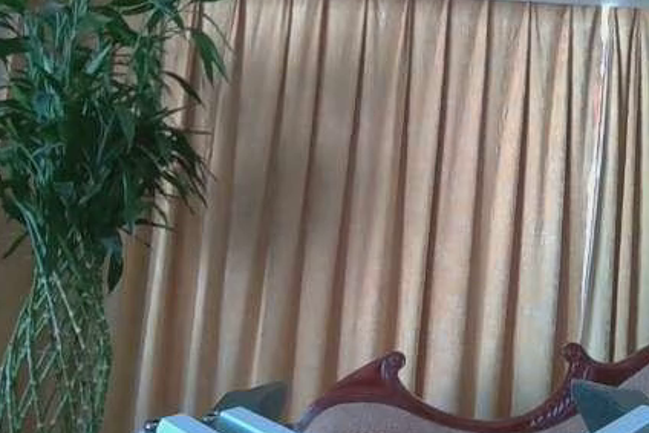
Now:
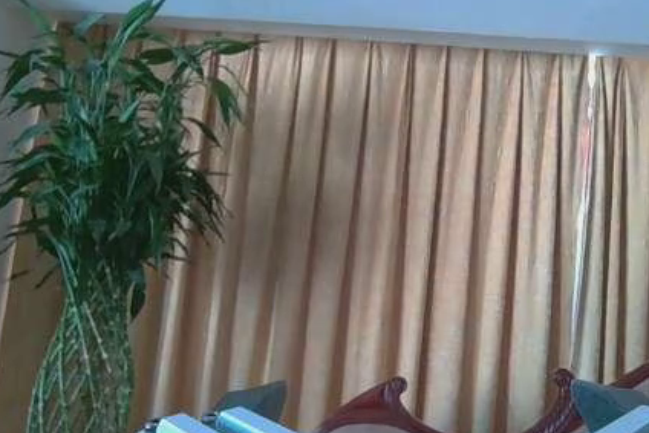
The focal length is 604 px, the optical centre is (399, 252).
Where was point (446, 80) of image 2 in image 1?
[447, 33]
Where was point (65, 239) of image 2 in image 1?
[30, 203]
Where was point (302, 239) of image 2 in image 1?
[294, 205]
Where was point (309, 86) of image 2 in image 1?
[301, 40]
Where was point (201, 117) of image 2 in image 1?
[184, 73]
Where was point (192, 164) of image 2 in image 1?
[170, 122]
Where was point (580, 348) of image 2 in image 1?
[590, 320]
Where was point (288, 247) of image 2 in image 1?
[279, 214]
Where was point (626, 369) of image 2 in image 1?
[639, 344]
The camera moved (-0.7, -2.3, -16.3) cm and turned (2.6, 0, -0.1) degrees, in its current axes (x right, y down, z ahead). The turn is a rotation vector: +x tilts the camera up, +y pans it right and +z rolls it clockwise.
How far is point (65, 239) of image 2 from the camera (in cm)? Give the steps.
Match in image 1: (30, 203)
Lens distortion: small
Without the rotation = (30, 203) rotated by (-2.6, 0, 0.1) degrees = (31, 230)
Shift in x = 31 - 65 = -34 px
Pixels from centre = 31 - 399 = -368 px
Depth = (focal length · move right - pixels from centre · move ahead) / shift = (604 · (-0.7) - (-368) · (-16.3)) / (-34) = (-422.8 - 5998.4) / (-34) = -6421.2 / (-34) = 188.9 cm
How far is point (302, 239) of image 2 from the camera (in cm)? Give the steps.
Match in image 1: (294, 205)
Lens distortion: small
Without the rotation = (294, 205) rotated by (-2.6, 0, 0.1) degrees = (294, 232)
Shift in x = 294 - 302 = -8 px, too small to triangulate
Depth by eye ≈ 266.9 cm
